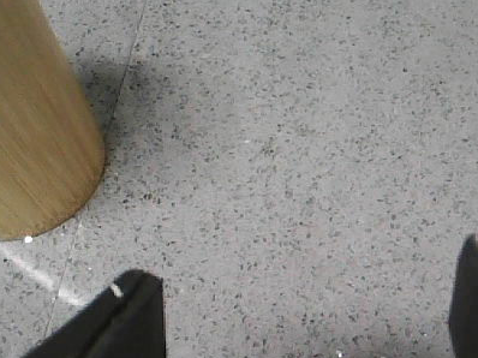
can u tell if the cup at [10, 148] is left or right of gripper
Answer in JSON. Answer: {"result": "left"}
how far forward along the tool axis is the cup at [10, 148] relative to the finger tips
Report lengths in cm. Answer in JSON. Answer: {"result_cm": 10.8}
